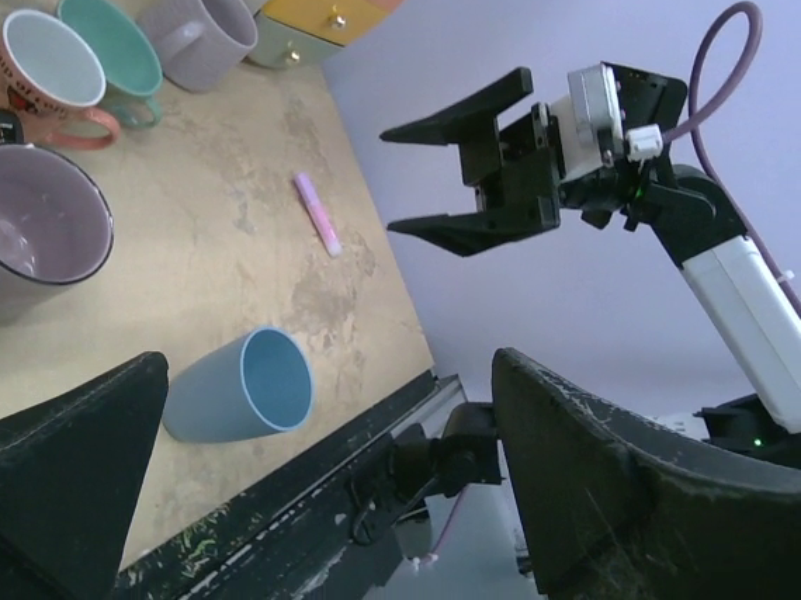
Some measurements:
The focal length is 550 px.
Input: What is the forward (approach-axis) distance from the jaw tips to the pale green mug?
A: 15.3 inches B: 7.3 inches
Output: A: 15.3 inches
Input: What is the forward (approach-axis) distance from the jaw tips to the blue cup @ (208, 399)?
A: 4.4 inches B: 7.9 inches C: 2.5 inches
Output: A: 4.4 inches
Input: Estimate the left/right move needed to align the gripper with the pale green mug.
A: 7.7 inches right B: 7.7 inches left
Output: B: 7.7 inches left
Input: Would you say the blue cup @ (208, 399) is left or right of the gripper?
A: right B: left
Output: B: left
